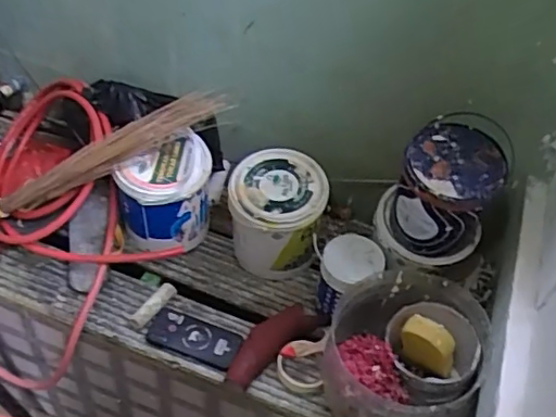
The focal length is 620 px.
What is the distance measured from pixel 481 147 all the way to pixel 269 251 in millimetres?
430

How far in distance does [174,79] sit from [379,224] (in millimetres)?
564

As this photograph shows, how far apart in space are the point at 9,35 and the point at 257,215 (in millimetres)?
698

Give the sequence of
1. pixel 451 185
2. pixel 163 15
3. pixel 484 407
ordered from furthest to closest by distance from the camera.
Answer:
pixel 163 15
pixel 451 185
pixel 484 407

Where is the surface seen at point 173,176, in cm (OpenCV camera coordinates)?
(-19.0, -5.8, 111.4)

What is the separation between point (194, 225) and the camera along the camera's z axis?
1.195 meters

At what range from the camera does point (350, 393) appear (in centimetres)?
93.6

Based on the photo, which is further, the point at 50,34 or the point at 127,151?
the point at 50,34

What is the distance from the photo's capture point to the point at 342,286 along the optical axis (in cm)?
104.5

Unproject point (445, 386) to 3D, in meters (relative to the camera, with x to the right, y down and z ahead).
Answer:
(0.253, 0.269, 0.933)

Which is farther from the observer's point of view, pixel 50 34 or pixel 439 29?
pixel 50 34

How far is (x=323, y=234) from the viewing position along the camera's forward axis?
1295 mm

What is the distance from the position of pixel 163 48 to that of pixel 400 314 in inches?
28.66

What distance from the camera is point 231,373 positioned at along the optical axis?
106.1 cm

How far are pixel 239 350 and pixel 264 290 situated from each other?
156 mm

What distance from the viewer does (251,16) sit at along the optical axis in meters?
1.161

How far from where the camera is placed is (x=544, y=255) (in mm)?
964

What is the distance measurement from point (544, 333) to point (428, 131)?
0.341m

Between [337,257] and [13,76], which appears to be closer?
[337,257]

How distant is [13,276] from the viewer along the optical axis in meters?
1.147

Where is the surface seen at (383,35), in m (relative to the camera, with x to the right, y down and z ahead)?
(0.194, -0.318, 1.148)

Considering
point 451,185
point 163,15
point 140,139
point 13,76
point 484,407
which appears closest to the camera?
point 484,407

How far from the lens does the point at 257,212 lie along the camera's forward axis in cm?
108.8
